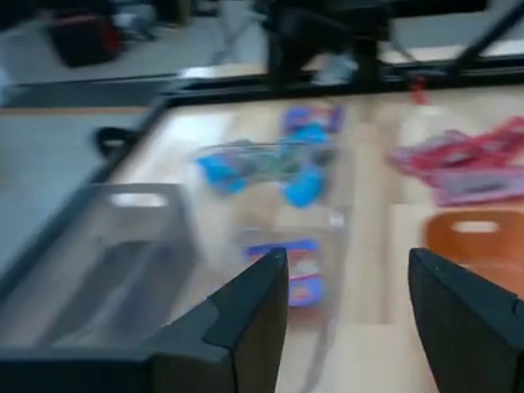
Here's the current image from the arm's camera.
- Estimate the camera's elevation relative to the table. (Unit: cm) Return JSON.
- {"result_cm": 31.3}
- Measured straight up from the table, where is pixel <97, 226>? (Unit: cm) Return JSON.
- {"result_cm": 3.2}
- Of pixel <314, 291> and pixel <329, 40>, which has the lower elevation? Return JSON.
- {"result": "pixel <314, 291>"}
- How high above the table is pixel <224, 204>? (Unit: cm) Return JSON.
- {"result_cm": 0.0}
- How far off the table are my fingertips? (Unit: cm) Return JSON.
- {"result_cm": 22.7}
